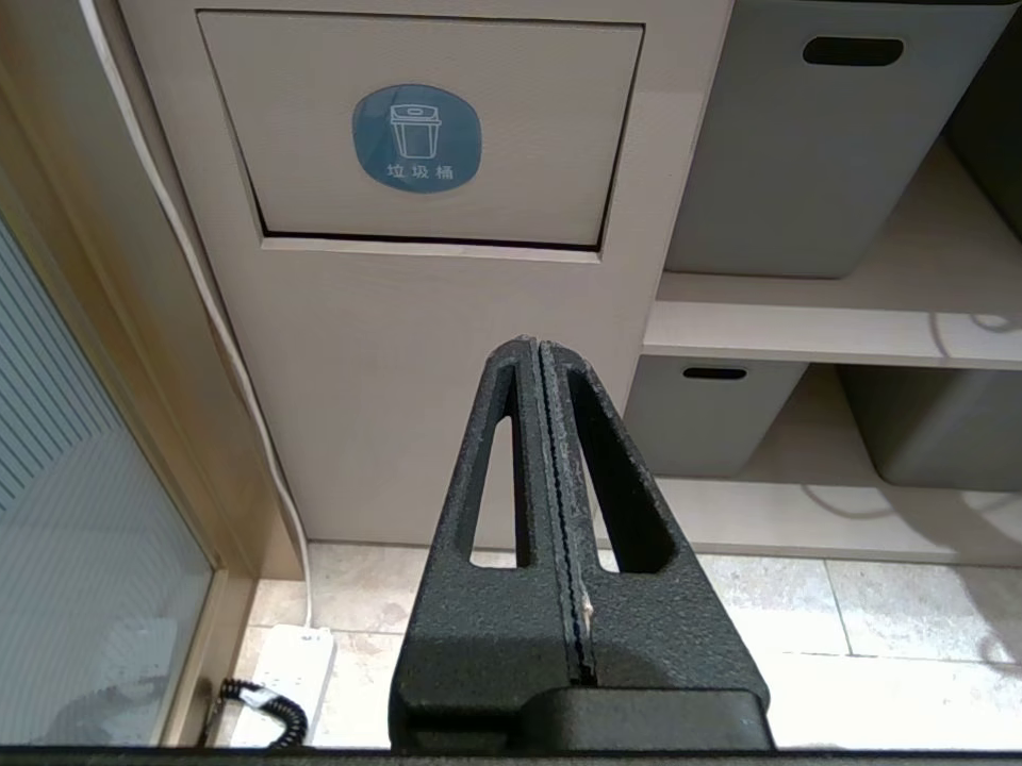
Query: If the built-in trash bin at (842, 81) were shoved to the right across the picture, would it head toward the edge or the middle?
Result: the edge
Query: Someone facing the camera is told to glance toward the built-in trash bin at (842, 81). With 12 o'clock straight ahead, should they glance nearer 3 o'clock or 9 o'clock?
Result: 9 o'clock
